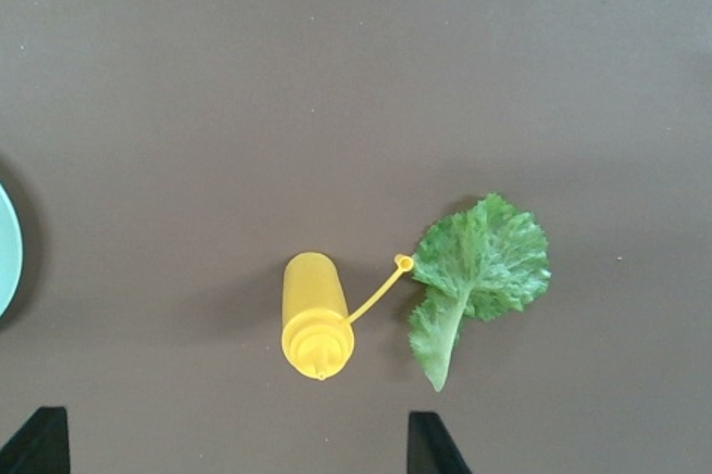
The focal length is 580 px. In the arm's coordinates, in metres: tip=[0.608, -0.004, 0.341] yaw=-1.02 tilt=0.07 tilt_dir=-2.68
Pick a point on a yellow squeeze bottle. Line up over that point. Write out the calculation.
Yellow squeeze bottle: at (315, 313)
Spot straight below the gripper: (267, 209)
Gap right in the image ≈ 0.033 m
Gap up in the image ≈ -0.045 m
Image right, in the arm's axes = (cos(yaw), sin(yaw)) = (cos(-1.02), sin(-1.02)) = (0.523, -0.852)
Image up, in the arm's axes = (-sin(yaw), cos(yaw)) = (0.852, 0.523)
Move = gap right × image right + gap up × image up = 0.033 × (0.523, -0.852) + (-0.045) × (0.852, 0.523) = (-0.021, -0.052) m
Target = tip + move = (0.608, -0.004) + (-0.021, -0.052) = (0.587, -0.056) m
Distance to move = √((-0.021)² + (-0.052)²) = 0.056 m
Lined up to begin with (within 0.02 m)? 0.056 ≥ 0.02, so no
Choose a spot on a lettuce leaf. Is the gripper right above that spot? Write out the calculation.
Lettuce leaf: at (482, 269)
Spot straight below the gripper: (267, 209)
Gap right in the image ≈ 0.183 m
Gap up in the image ≈ -0.049 m
Image right, in the arm's axes = (cos(yaw), sin(yaw)) = (cos(-1.02), sin(-1.02)) = (0.523, -0.852)
Image up, in the arm's axes = (-sin(yaw), cos(yaw)) = (0.852, 0.523)
Move = gap right × image right + gap up × image up = 0.183 × (0.523, -0.852) + (-0.049) × (0.852, 0.523) = (0.054, -0.182) m
Target = tip + move = (0.608, -0.004) + (0.054, -0.182) = (0.662, -0.186) m
Distance to move = √(0.054² + (-0.182)²) = 0.190 m
Lined up (within 0.02 m)? 0.190 ≥ 0.02, so no
